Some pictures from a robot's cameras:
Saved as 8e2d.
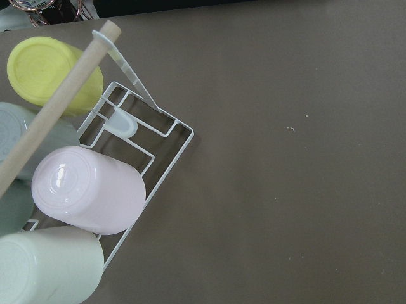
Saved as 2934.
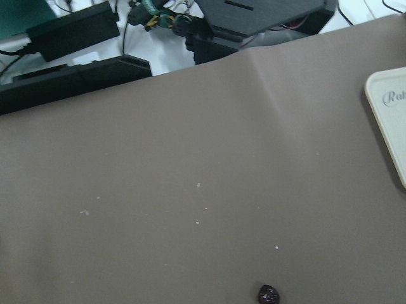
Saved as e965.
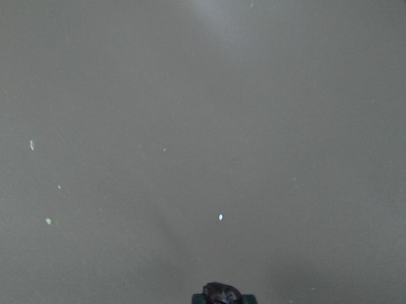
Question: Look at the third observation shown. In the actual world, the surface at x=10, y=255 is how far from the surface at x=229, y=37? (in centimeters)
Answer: 21.9

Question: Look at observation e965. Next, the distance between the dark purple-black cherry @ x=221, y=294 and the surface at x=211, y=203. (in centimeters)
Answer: 6.3

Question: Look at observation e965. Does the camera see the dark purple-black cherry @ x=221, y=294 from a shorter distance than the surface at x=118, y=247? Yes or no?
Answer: Yes.

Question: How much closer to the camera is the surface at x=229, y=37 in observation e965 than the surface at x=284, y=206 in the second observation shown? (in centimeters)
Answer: 21.9

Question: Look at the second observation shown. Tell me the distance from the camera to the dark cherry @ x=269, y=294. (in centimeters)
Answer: 38.7

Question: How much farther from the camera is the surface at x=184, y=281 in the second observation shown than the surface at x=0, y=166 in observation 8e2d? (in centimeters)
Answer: 18.8

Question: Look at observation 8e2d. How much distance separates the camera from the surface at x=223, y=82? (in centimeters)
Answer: 40.3

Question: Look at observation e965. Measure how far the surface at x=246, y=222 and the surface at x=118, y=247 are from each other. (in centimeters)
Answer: 8.8

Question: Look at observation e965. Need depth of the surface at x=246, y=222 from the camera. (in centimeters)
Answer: 19.9

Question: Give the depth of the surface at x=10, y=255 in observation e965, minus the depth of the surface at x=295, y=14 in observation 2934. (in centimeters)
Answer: -32.3

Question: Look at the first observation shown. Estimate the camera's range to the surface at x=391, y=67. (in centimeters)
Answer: 39.3

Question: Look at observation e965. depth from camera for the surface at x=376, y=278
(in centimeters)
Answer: 19.0

